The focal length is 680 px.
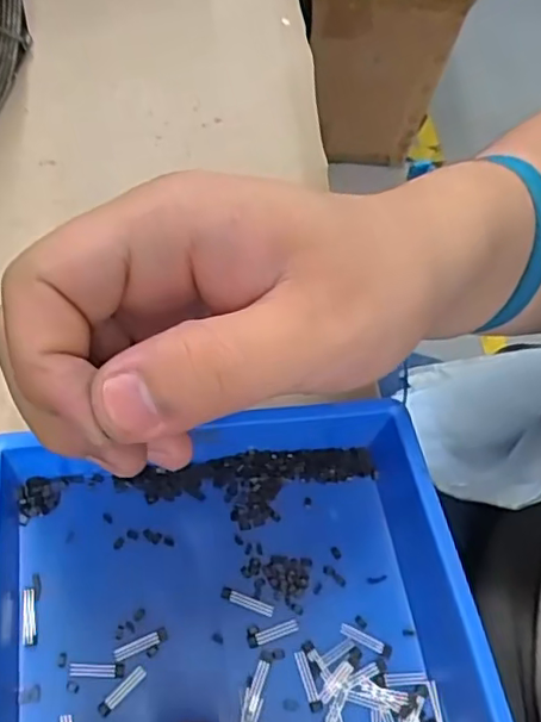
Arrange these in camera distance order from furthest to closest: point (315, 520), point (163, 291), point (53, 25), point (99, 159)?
point (53, 25)
point (99, 159)
point (315, 520)
point (163, 291)

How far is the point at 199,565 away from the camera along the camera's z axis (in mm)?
245

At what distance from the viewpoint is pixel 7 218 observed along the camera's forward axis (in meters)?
0.31

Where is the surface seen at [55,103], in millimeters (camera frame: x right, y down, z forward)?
(-118, -142, 357)

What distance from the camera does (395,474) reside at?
0.868 ft

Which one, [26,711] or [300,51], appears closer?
[26,711]

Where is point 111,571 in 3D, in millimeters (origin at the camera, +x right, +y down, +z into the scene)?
(-57, 75, 240)

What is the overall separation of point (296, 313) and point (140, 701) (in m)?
0.14

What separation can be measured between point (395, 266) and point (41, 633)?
0.17 meters

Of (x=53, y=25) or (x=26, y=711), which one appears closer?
(x=26, y=711)

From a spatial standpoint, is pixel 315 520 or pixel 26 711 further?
pixel 315 520

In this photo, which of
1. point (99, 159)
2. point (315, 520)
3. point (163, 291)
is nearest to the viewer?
point (163, 291)

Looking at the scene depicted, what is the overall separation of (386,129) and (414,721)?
120.3cm

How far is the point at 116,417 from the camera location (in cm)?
15.6

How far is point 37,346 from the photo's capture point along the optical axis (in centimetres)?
15.6

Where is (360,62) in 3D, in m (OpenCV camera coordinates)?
(0.146, -0.497, 1.134)

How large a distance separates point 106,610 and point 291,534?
0.07 metres

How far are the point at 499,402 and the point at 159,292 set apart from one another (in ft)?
1.10

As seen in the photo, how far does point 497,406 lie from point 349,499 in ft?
0.72

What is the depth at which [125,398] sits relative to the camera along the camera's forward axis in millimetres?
157

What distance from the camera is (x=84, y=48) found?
386 mm

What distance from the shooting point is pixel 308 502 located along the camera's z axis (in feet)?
0.86

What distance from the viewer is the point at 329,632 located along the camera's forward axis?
241 mm
